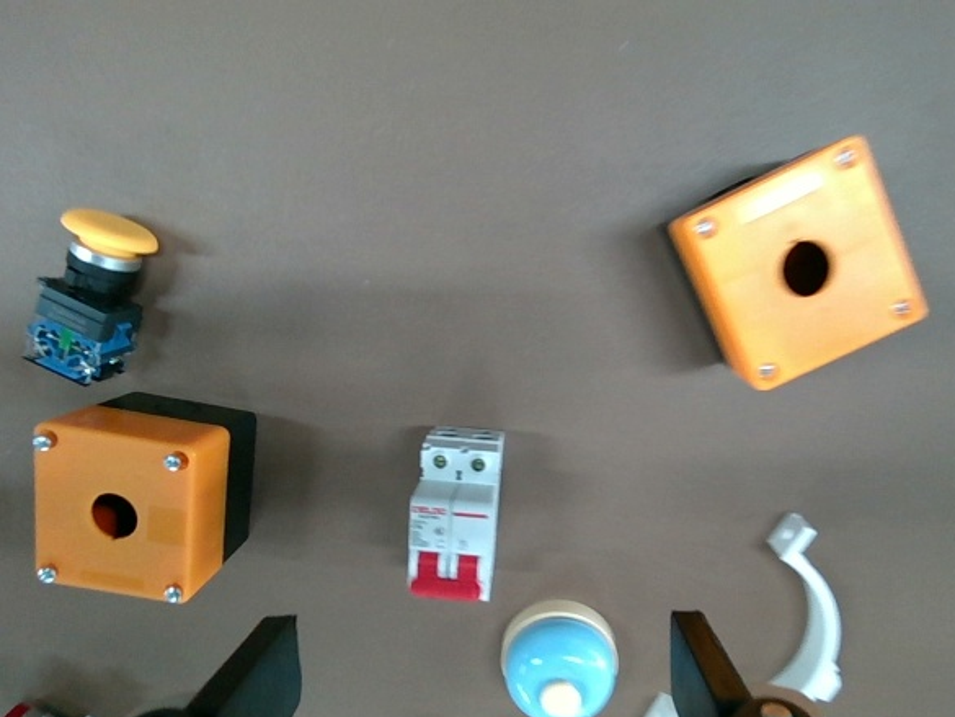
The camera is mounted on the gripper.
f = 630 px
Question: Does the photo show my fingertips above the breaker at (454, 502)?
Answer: No.

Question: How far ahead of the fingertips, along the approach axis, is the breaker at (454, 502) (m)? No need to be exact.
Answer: About 0.11 meters.

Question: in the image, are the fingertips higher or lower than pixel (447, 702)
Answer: In the image, the fingertips appear higher than pixel (447, 702).

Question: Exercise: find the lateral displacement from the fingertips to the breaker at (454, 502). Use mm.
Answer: About 19 millimeters left.

